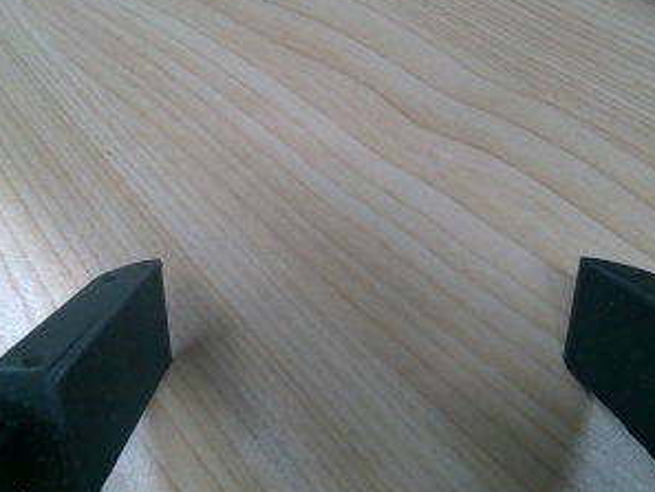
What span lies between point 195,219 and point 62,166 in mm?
46

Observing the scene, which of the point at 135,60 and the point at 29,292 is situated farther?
the point at 135,60

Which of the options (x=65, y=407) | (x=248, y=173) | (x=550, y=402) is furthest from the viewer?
(x=248, y=173)

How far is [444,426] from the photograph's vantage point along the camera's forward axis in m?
0.109

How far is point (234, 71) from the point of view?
0.536 ft

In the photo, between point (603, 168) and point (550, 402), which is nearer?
point (550, 402)

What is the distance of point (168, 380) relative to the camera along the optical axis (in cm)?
11.2

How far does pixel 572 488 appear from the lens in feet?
0.340

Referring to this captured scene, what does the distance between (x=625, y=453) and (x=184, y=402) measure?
10.1 cm

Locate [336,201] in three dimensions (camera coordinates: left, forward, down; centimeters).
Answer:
(-0.2, 13.8, -1.3)

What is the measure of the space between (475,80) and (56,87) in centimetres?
14.1

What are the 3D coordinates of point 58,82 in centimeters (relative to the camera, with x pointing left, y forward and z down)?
(9.0, 15.8, -5.5)

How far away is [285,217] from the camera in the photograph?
5.33 inches

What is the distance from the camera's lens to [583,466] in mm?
106

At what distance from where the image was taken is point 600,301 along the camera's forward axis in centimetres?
8.6

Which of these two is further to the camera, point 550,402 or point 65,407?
point 550,402

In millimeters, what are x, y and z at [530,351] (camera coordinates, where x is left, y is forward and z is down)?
(-50, 118, 26)

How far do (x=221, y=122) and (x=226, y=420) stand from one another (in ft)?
0.298

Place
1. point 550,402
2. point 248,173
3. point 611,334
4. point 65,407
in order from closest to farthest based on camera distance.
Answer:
point 65,407, point 611,334, point 550,402, point 248,173

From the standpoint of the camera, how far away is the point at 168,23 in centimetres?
17.5

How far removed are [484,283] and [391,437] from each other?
0.047 meters

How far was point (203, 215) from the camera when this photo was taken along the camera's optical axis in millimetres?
135

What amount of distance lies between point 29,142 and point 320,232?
0.095m
